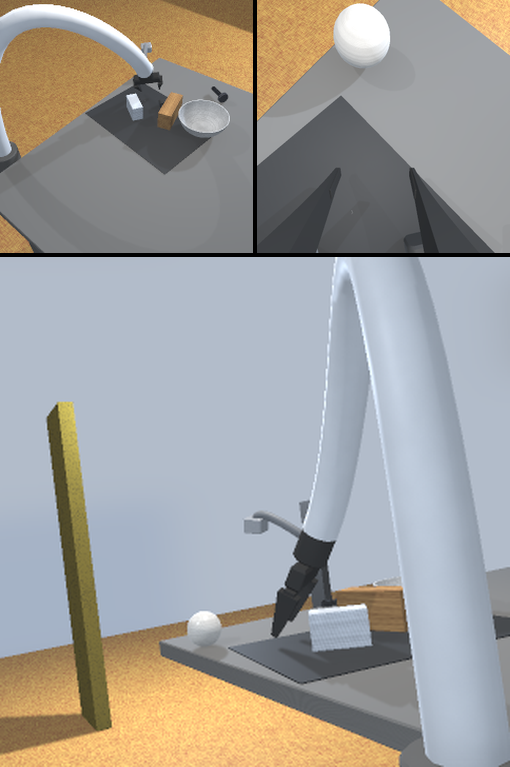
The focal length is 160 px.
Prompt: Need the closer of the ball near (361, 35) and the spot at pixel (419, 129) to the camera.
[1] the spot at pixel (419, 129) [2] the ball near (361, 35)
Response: 2

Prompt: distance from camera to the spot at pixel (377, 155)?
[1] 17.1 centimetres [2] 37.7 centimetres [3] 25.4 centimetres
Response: 1

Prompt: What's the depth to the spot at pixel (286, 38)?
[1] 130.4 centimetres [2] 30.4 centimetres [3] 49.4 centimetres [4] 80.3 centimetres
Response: 4

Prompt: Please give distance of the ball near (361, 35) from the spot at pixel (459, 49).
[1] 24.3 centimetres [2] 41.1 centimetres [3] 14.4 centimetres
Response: 3

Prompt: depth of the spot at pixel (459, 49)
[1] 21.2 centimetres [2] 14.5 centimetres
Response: 1

